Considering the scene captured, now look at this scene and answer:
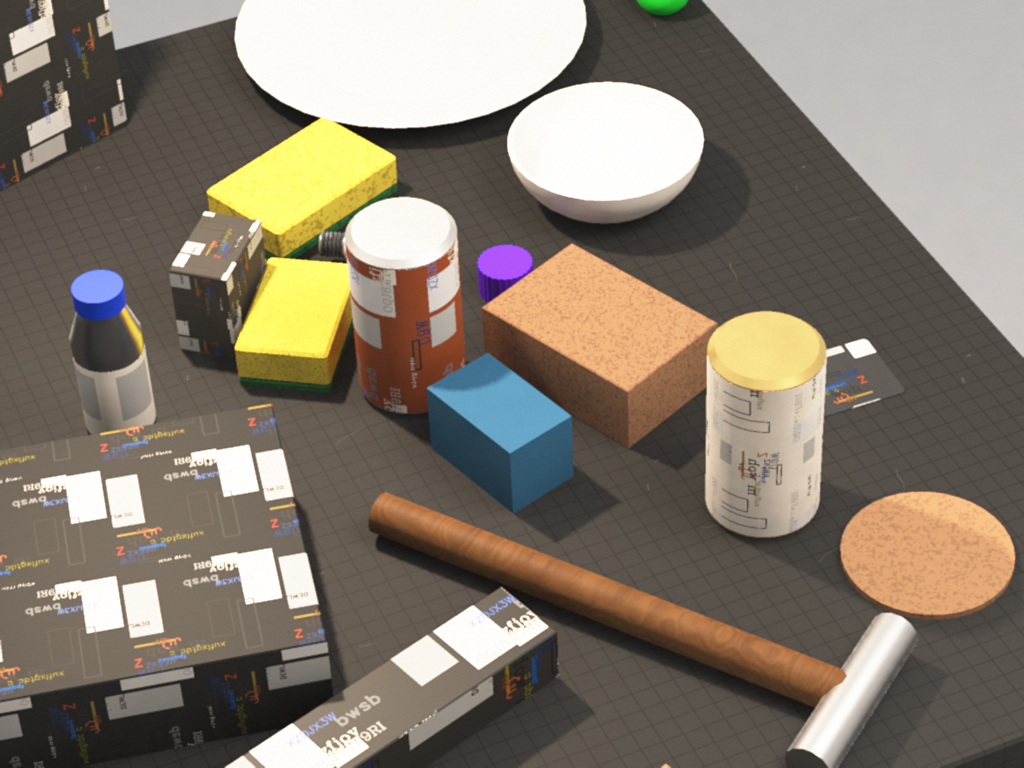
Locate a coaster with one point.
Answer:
[927,555]

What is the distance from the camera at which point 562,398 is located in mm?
1676

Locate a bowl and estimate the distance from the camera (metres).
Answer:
(605, 151), 1.864 metres

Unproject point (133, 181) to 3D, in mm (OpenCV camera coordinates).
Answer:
(-256, -137, 1869)

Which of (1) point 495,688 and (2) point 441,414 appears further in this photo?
(2) point 441,414

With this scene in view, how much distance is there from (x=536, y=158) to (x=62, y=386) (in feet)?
1.167

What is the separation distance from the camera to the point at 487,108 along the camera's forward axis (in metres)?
1.884

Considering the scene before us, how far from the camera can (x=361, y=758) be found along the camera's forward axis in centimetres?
143.4

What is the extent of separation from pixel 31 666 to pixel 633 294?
45.0 cm

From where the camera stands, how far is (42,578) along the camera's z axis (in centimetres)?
150.5

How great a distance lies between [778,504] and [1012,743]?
0.194 meters

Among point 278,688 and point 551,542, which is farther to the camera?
point 551,542

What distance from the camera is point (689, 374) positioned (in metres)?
1.669

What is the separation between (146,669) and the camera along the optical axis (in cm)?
145.2

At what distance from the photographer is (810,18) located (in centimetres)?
361.7

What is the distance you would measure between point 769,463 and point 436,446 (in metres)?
0.217

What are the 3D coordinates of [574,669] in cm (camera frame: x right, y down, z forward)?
(3.4, 15.7, 152.4)

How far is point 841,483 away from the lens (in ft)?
5.333

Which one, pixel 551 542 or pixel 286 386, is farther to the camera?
pixel 286 386
